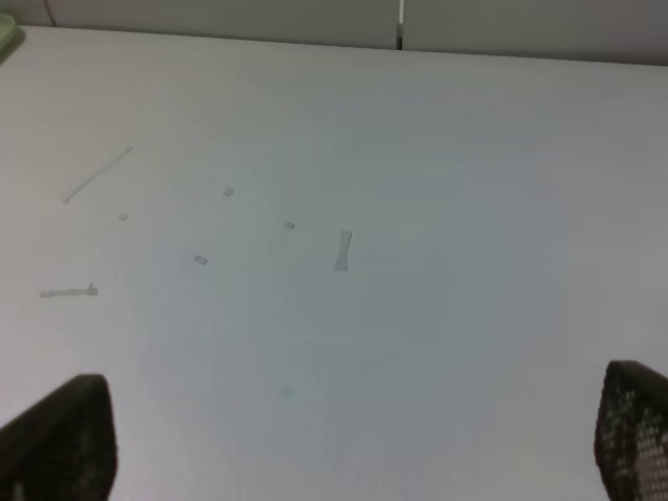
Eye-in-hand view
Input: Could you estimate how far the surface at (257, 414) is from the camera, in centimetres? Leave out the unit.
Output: 40.0
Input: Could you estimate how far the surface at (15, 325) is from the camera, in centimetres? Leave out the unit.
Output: 45.0
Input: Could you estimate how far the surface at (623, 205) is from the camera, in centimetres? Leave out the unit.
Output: 51.2
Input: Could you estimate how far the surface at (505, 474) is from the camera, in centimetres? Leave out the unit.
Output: 37.1
